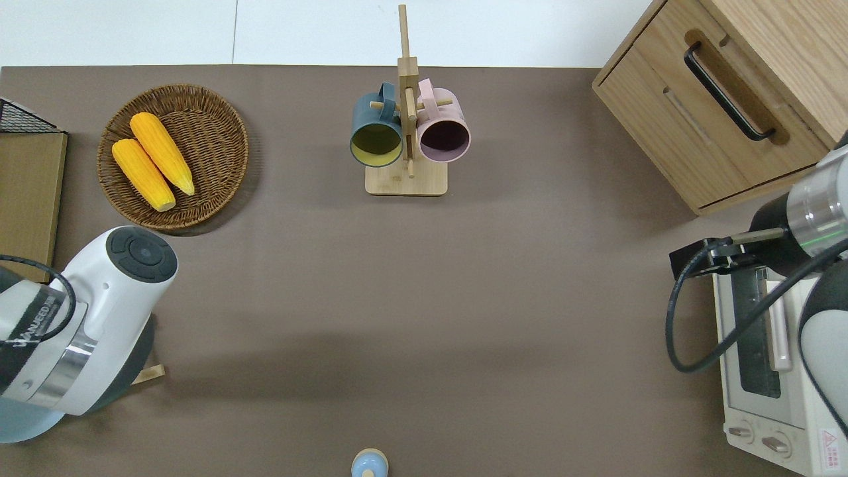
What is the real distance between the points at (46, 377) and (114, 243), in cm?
12.6
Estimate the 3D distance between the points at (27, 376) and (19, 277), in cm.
8.7
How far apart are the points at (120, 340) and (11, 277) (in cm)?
10.1
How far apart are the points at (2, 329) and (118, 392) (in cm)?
11.0
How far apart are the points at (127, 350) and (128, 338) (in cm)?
1.0
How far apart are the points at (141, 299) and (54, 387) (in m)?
0.096
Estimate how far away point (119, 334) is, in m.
0.431
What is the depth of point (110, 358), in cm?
42.1
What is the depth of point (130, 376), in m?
0.442
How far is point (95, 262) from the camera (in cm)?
43.7
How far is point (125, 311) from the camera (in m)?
0.435
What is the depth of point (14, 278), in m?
0.398
